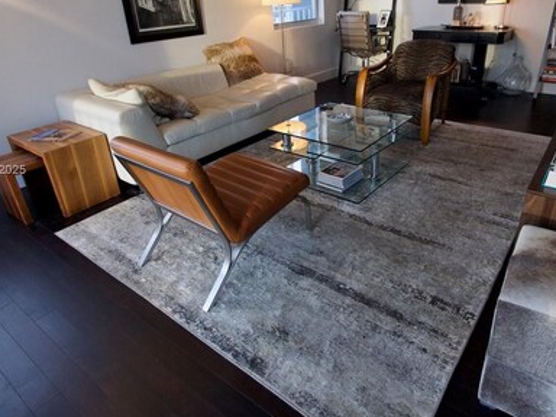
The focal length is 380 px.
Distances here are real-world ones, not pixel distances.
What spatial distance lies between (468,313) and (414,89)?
90.8 inches

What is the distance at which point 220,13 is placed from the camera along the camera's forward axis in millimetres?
3913

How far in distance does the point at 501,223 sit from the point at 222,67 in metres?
2.91

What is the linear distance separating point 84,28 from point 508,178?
3.46 meters

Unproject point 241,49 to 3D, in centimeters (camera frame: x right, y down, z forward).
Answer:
(-38, -170, 393)

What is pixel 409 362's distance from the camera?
1.47 m

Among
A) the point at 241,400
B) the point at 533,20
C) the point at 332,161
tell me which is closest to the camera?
the point at 241,400

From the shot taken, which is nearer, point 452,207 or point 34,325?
point 34,325

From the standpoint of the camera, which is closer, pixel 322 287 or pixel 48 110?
pixel 322 287

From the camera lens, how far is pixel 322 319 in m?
1.69

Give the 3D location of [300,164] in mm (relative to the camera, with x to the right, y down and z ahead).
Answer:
(184, -349, 2864)

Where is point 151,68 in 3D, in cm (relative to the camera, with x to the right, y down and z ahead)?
(-118, -133, 355)

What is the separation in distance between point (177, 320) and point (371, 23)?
5059mm

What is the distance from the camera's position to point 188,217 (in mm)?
1809

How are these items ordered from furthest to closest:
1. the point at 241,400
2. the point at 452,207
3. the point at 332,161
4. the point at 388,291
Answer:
the point at 332,161, the point at 452,207, the point at 388,291, the point at 241,400

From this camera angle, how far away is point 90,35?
121 inches

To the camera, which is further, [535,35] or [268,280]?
[535,35]

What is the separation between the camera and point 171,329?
176 centimetres

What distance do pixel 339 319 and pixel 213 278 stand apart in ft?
2.26

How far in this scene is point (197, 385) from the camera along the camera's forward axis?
152 cm

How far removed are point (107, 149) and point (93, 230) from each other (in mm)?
613

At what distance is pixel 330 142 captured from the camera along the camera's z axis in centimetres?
250

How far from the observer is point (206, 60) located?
12.6 ft
